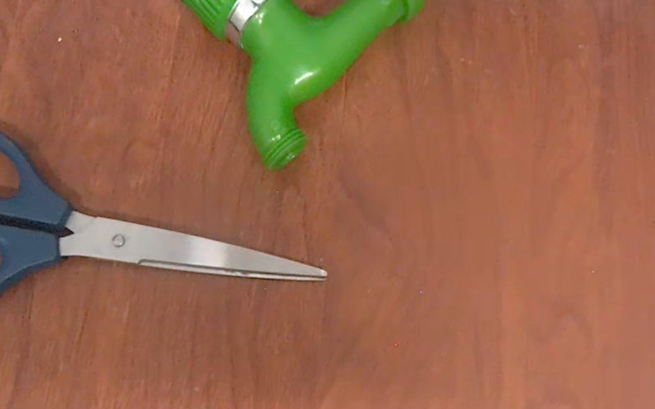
[request] depth of pixel (312,185)
a: 131 millimetres
b: 235 millimetres
c: 422 millimetres
[reply] b
[request] What's the as-the-crow-flies distance from pixel (94,278) to pixel (629,230)?
a: 223 millimetres
b: 107 millimetres
[reply] a
[request] Of pixel (94,278) and pixel (599,33), which sits deeper in the scene?
a: pixel (94,278)
b: pixel (599,33)
[reply] b
[request] What is the distance between pixel (312,185) and pixel (599,33), measured point to point?
a: 302 millimetres
b: 153 millimetres
c: 78 millimetres
d: 593 millimetres
[reply] b
[request] how far away is pixel (155,348) from pixel (364,239)
a: 430 millimetres
b: 41 millimetres
c: 90 millimetres
d: 197 millimetres
[reply] c
[request] Find the depth of pixel (129,98).
a: 120 millimetres
b: 170 millimetres
c: 242 millimetres
d: 344 millimetres
[reply] c
[request] Camera distance of pixel (364,239)?
a: 229 millimetres
b: 126 millimetres
[reply] a
